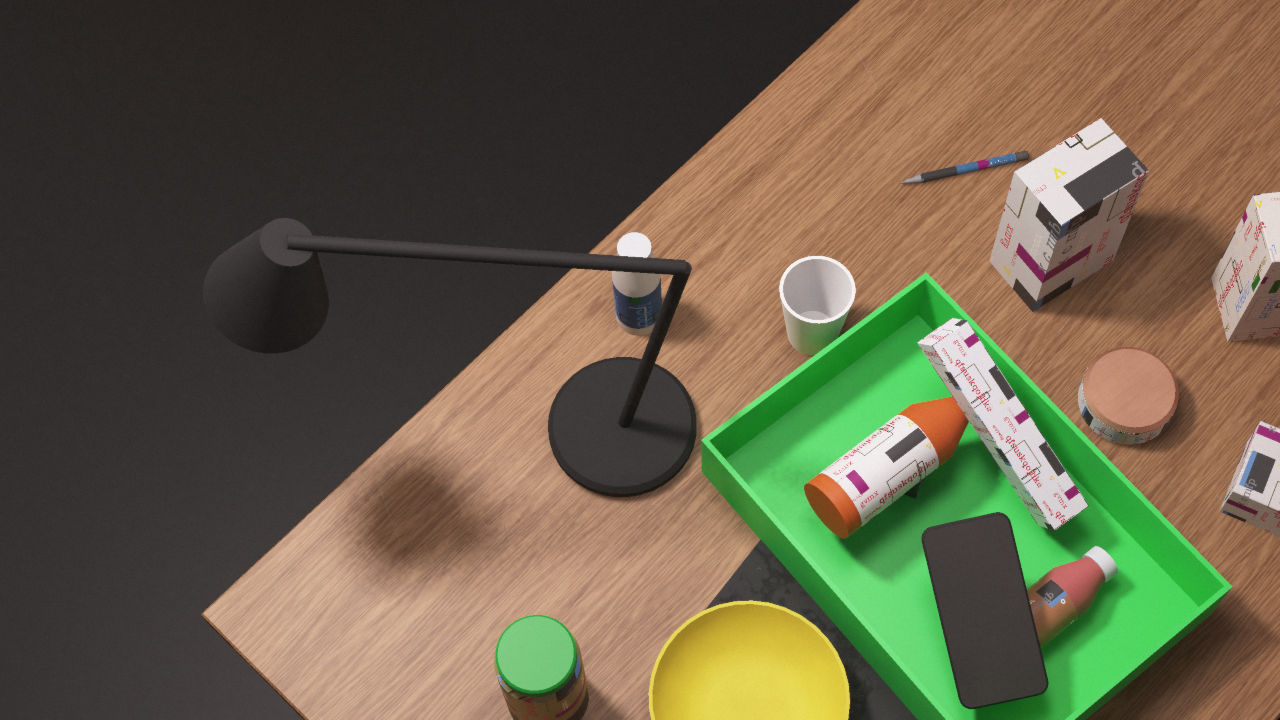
Prompt: Camera distance of the bottle near <886, 465>?
Response: About 1.63 m

Prompt: For this image, determine the depth of the pen near <969, 167>.
Response: About 1.86 m

Prompt: I want to know how far the can near <1128, 395> is from the camera.
Response: About 1.72 m

